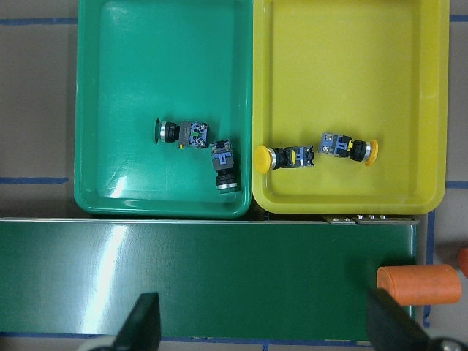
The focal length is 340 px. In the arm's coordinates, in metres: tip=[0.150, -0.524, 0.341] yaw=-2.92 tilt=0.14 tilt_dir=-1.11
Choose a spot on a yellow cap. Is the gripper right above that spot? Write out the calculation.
Yellow cap: pixel (262, 156)
Going straight down, the gripper lands at: (253, 226)
Error right in the picture: about 0.014 m
Error up in the picture: about 0.090 m
Picture right, in the arm's axes = (cos(yaw), sin(yaw)) = (cos(-2.92), sin(-2.92)) = (-0.976, -0.220)
Picture up, in the arm's axes = (-sin(yaw), cos(yaw)) = (0.220, -0.976)
Move = error right * picture right + error up * picture up = 0.014 * (-0.976, -0.220) + 0.090 * (0.220, -0.976) = (0.006, -0.091) m
Target = tip + move = (0.150, -0.524) + (0.006, -0.091) = (0.156, -0.615) m
Length of the move = sqrt(0.006^2 + (-0.091)^2) = 0.091 m
Lined up (within 0.02 m)? 0.091 >= 0.02, so no
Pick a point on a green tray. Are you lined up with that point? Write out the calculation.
Green tray: pixel (166, 60)
Going straight down, the gripper lands at: (253, 226)
Error right in the picture: about -0.121 m
Error up in the picture: about 0.238 m
Picture right, in the arm's axes = (cos(yaw), sin(yaw)) = (cos(-2.92), sin(-2.92)) = (-0.976, -0.220)
Picture up, in the arm's axes = (-sin(yaw), cos(yaw)) = (0.220, -0.976)
Move = error right * picture right + error up * picture up = -0.121 * (-0.976, -0.220) + 0.238 * (0.220, -0.976) = (0.170, -0.206) m
Target = tip + move = (0.150, -0.524) + (0.170, -0.206) = (0.320, -0.730) m
Length of the move = sqrt(0.170^2 + (-0.206)^2) = 0.267 m
Lined up (within 0.02 m)? 0.267 >= 0.02, so no
